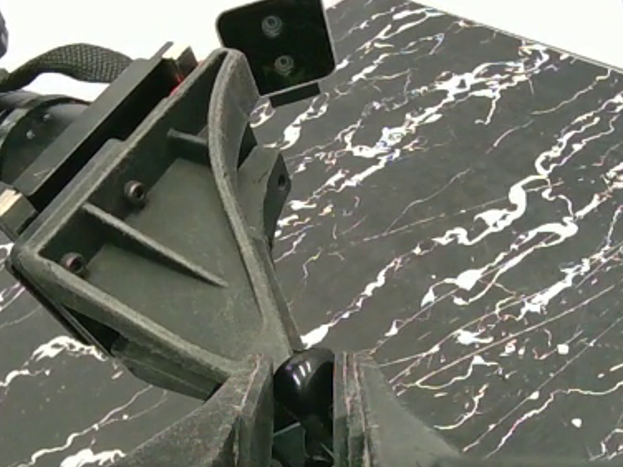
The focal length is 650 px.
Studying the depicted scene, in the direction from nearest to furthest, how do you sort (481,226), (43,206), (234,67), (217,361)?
(217,361) → (43,206) → (234,67) → (481,226)

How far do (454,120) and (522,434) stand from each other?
0.995 feet

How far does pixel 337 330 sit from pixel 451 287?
0.262ft

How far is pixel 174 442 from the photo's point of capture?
8.9 centimetres

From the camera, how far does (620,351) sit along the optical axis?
1.169 ft

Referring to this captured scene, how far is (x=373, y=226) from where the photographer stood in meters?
0.484

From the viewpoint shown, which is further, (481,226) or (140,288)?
(481,226)

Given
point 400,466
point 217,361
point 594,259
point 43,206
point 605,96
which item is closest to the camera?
point 400,466

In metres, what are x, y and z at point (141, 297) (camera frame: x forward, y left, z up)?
(0.184, 0.048, -0.018)

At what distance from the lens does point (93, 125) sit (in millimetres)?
210

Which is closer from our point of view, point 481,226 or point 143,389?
point 143,389

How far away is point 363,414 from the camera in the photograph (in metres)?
0.100

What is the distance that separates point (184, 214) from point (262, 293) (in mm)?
40

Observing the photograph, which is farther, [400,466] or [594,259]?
[594,259]

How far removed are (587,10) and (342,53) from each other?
0.782ft

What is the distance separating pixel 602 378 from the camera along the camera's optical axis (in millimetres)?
347

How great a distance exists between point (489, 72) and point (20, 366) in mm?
462

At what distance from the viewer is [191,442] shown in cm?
8.9

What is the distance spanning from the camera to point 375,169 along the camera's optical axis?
1.756ft

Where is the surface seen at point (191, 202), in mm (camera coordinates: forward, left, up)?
(203, 37, 9)

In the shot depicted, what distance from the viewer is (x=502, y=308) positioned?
39.9cm

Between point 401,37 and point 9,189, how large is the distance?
1.847 feet

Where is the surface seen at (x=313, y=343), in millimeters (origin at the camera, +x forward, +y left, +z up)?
(415, -2, -71)
